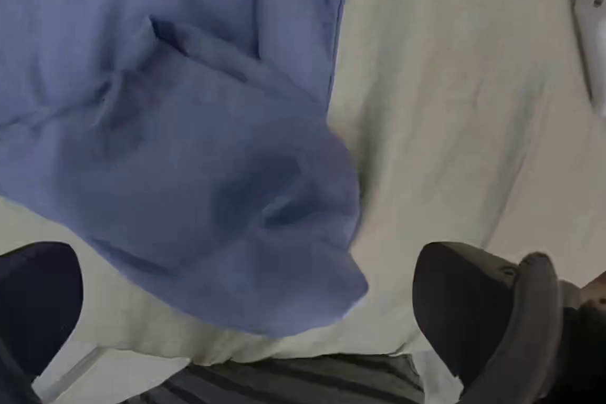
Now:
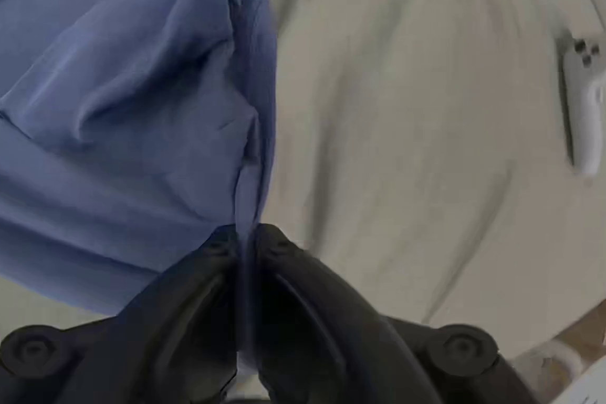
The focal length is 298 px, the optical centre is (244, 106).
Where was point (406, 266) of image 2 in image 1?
[450, 178]
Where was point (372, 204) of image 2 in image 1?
[411, 106]
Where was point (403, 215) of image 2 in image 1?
[443, 120]
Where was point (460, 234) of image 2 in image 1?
[498, 148]
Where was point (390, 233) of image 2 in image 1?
[432, 139]
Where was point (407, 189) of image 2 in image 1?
[444, 94]
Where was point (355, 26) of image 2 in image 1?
out of view
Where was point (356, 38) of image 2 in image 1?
out of view
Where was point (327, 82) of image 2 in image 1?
out of view
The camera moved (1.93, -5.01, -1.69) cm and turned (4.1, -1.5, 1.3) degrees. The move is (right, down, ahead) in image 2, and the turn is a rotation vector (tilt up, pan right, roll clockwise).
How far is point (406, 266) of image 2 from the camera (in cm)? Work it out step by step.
In image 1: (450, 178)
Lens distortion: too large to triangulate
Estimated depth ≈ 14.6 cm
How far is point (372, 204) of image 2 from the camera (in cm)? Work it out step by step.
In image 1: (411, 106)
Lens distortion: too large to triangulate
Estimated depth ≈ 16.2 cm
